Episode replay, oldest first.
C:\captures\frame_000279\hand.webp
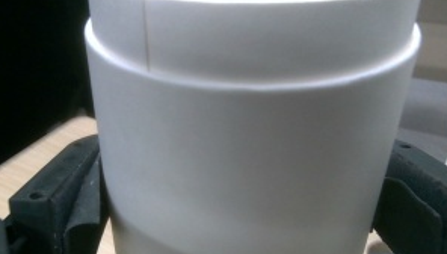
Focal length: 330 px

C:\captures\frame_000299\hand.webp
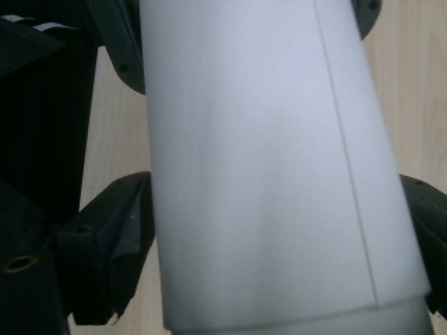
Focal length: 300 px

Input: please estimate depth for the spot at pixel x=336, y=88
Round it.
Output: 7 cm
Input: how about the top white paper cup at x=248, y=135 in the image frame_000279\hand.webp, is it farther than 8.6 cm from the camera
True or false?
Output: false
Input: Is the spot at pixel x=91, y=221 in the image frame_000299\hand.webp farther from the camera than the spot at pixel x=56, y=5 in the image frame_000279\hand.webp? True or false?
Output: false
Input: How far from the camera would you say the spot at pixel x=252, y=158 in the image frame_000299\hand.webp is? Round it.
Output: 6 cm
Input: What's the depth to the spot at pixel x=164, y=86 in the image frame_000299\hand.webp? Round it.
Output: 7 cm
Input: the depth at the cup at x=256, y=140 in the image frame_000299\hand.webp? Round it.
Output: 6 cm
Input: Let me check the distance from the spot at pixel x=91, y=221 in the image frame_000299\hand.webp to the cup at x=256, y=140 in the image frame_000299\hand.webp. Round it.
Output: 4 cm
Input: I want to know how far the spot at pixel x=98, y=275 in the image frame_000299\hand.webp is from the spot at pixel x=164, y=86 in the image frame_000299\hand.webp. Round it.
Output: 4 cm
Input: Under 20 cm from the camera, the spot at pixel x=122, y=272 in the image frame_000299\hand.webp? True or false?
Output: true
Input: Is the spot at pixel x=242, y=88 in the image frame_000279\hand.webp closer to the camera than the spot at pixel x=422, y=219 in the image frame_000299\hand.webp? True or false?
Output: true
